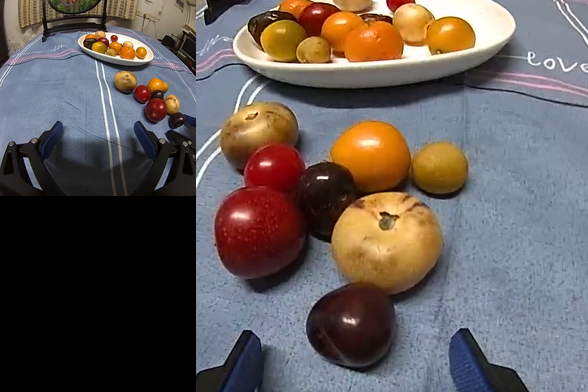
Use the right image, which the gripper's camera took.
Give me the depth of the tan round fruit at column 386, row 241.
The tan round fruit at column 386, row 241 has a depth from the camera of 119mm.
How wide is the dark plum at column 351, row 325, for grasping purposes?
A gripper closing on the dark plum at column 351, row 325 needs an opening of about 29mm.
